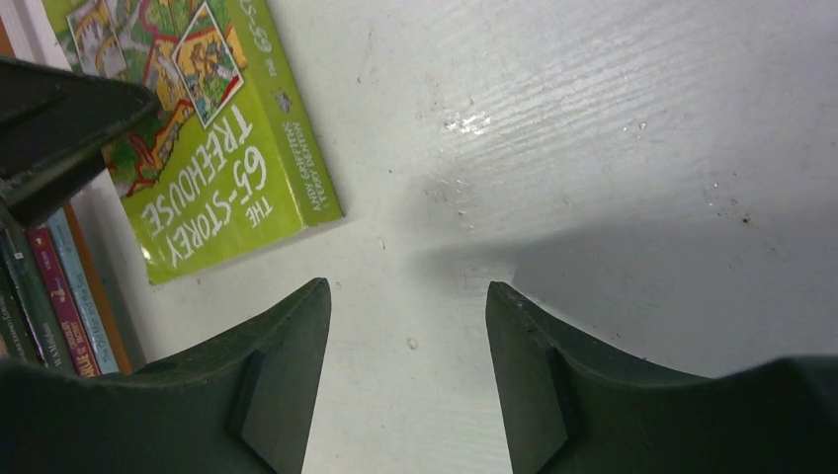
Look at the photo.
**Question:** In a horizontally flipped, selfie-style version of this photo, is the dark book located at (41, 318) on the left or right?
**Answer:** right

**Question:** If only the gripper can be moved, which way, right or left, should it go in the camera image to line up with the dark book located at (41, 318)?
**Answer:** left

